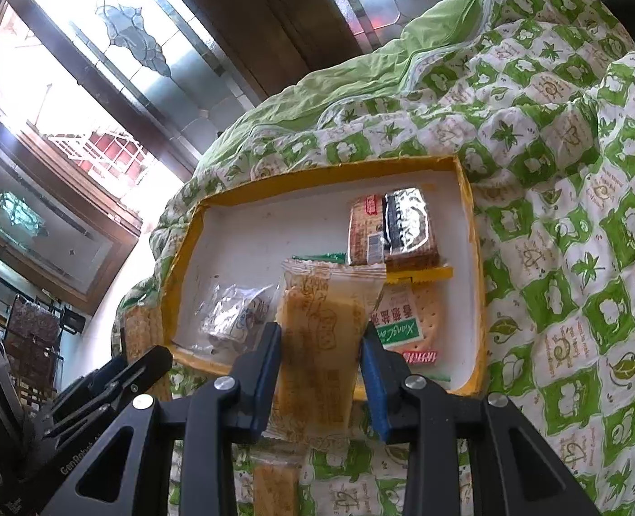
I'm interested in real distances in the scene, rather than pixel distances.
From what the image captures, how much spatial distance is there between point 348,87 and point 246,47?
2.093 ft

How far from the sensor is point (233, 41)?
0.70 metres

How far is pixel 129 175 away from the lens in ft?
9.68

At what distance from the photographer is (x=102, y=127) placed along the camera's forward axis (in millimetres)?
2866

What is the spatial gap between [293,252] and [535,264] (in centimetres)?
21.4

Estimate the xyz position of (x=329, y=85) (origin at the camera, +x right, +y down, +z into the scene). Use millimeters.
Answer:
(19, -297, 413)

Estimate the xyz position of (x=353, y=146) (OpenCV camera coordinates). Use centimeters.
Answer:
(3.6, -11.1, 25.9)

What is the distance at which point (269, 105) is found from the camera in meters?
0.45

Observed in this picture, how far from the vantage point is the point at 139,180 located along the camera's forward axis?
280.9 cm

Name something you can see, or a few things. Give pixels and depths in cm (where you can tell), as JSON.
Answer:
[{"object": "yellow-rimmed tray", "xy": [473, 243], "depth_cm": 16.6}, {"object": "quilt", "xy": [570, 224]}, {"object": "tan biscuit packet", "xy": [322, 342], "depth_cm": 10.5}]

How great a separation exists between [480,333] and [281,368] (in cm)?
11.4

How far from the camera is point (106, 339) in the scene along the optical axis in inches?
53.31

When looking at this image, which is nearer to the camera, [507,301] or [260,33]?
[507,301]

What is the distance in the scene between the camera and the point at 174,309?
27.4 cm

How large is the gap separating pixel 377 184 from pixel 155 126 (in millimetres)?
1224

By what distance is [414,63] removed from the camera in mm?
289

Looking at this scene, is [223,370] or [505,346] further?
[223,370]
